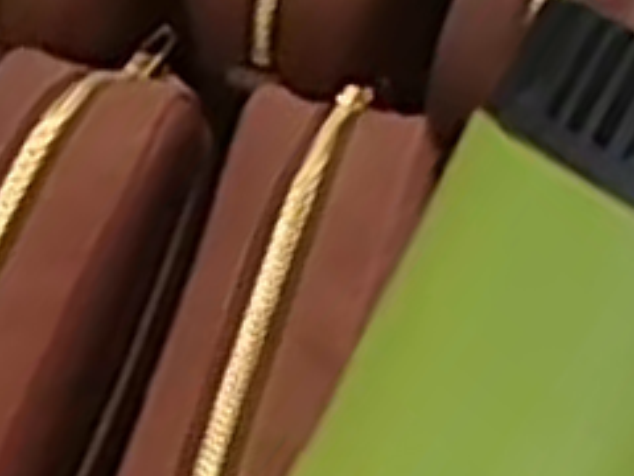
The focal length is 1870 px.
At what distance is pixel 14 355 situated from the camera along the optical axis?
1.521 ft

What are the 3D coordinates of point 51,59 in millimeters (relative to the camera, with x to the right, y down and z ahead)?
(-73, -49, 522)

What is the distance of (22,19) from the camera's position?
0.528m

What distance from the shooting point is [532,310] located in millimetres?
212

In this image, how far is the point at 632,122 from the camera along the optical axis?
0.208m

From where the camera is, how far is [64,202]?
18.89 inches

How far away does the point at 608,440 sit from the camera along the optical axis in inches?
8.16

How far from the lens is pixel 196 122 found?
1.659ft

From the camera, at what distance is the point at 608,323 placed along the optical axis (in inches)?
8.15

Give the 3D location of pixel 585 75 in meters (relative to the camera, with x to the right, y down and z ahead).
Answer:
(0.031, -0.019, 0.213)

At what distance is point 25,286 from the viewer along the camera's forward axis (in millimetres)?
471

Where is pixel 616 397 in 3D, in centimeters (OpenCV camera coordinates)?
(3.3, 1.8, 20.7)
